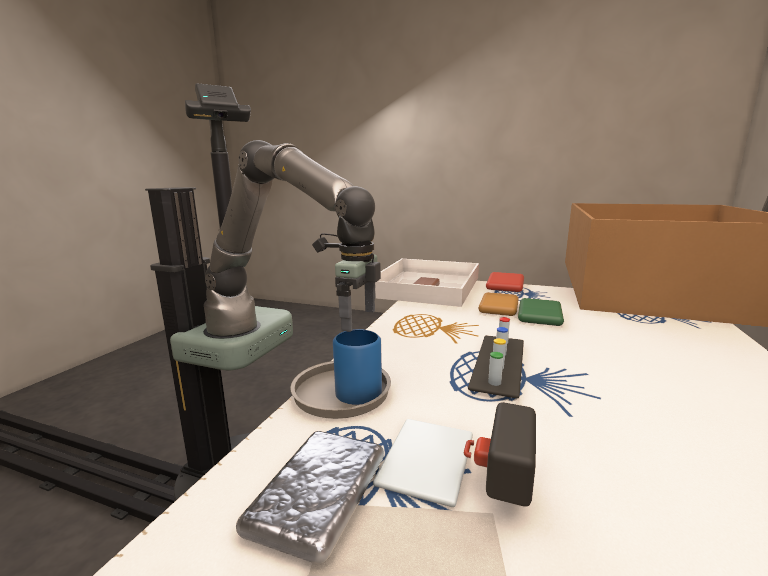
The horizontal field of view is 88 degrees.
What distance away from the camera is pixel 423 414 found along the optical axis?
80.4 centimetres

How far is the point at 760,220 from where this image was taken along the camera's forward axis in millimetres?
1530

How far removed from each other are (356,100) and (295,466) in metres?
3.213

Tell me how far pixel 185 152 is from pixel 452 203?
90.45 inches

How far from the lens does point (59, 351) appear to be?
101.73 inches

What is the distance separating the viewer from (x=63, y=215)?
8.329 ft

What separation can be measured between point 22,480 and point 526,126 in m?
3.456

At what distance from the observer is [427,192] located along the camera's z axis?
3.254 meters

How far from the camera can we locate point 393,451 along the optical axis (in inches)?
26.72

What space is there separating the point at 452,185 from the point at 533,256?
33.36 inches

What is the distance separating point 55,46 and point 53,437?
90.12 inches

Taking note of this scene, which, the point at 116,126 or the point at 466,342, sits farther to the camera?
the point at 116,126

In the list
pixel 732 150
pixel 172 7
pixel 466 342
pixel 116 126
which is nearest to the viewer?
pixel 466 342

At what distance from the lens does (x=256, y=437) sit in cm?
73.8

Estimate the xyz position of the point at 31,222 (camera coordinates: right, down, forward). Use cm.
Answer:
(-211.5, -39.3, 238.0)

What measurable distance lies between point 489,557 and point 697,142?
3.081 meters

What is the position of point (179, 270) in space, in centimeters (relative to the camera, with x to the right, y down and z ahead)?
(-60.0, -5.1, 116.3)

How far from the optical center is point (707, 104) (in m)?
2.499

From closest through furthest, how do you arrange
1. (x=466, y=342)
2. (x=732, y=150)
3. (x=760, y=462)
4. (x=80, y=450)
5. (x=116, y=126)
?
(x=760, y=462) → (x=466, y=342) → (x=80, y=450) → (x=732, y=150) → (x=116, y=126)

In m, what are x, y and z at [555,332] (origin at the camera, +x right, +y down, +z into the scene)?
(0.526, 0.136, 1.215)

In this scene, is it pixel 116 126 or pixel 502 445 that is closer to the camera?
pixel 502 445

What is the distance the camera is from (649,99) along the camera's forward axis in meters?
2.594

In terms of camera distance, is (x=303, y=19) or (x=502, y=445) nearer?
(x=502, y=445)
